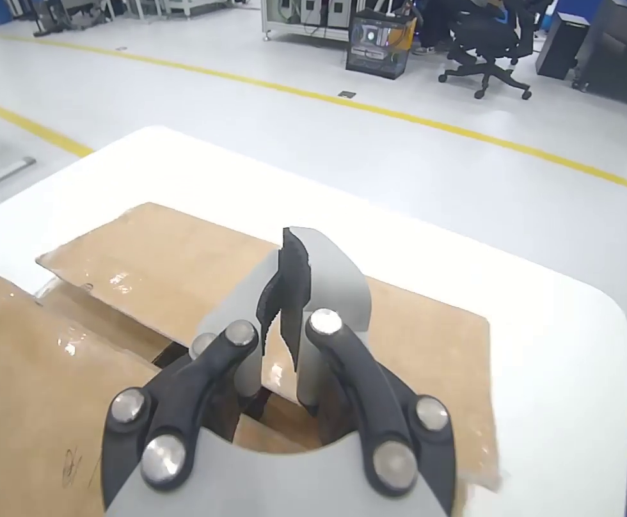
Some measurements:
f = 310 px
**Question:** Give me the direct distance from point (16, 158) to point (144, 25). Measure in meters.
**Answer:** 3.1

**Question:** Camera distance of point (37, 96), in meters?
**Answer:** 2.2

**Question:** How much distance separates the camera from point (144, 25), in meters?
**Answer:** 3.6

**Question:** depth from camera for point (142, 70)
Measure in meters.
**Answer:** 2.5

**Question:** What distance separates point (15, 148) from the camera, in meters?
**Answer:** 1.7

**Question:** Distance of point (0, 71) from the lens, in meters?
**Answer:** 2.6

